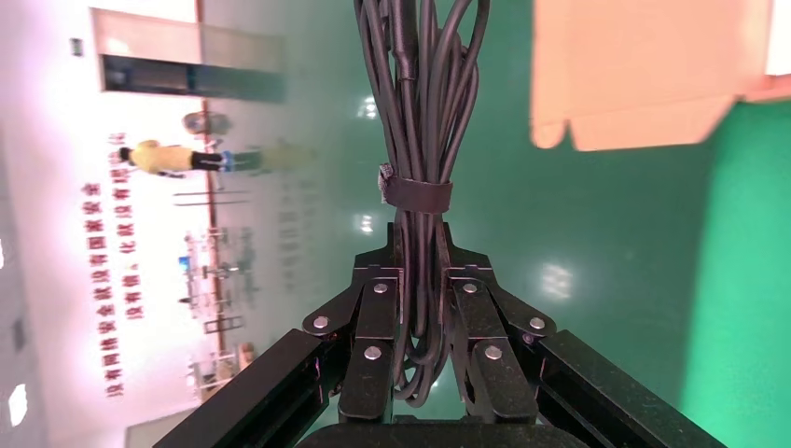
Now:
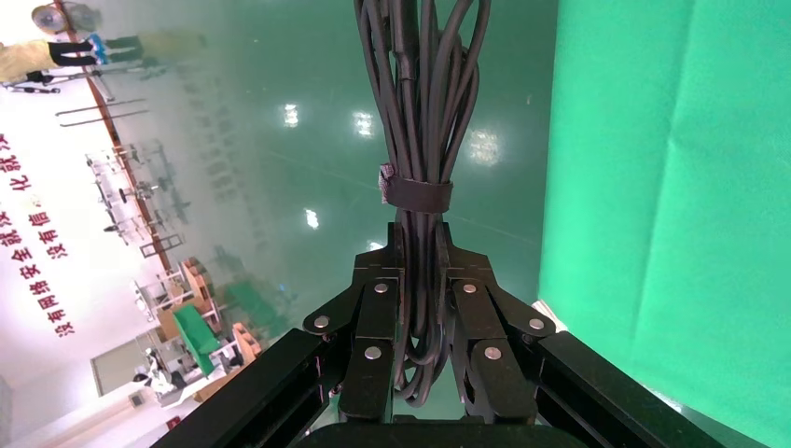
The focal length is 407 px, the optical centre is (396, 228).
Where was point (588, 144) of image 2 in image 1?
[728, 326]
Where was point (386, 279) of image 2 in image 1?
on the gripper
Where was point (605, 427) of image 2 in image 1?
on the gripper
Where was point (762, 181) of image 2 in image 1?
out of view
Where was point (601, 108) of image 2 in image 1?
[744, 297]
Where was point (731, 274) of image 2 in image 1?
out of view
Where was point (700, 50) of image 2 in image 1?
out of view
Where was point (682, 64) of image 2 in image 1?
out of view
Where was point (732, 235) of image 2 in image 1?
out of view
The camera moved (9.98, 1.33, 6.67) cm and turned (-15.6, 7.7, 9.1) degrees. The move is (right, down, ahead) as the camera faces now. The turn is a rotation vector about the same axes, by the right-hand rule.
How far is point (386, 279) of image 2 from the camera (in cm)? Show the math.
Match in image 1: it moves with the camera, so can't triangulate
Depth: about 13.0 cm
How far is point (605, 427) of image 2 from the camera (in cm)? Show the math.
Match in image 1: it moves with the camera, so can't triangulate
Depth: about 8.6 cm
